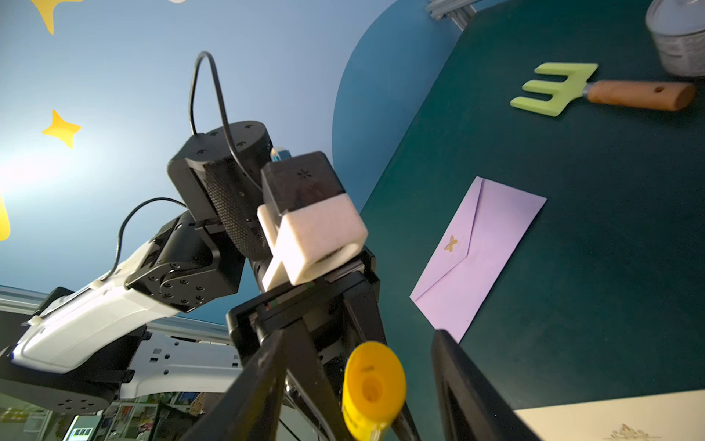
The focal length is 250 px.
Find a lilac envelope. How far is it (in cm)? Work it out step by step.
Position in the image: (498, 210)
Edge pixels: (429, 321), (511, 187)
Size in pixels = √((511 − 429)² + (321 − 187)²) = 157 px
Physical size ≈ 21.9 cm
Distance = focal length × physical size ÷ size in pixels = 250 × 21.9 ÷ 157 = 34.9 cm
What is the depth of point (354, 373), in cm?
9.9
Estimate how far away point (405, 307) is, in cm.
42.6
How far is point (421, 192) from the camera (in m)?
0.50
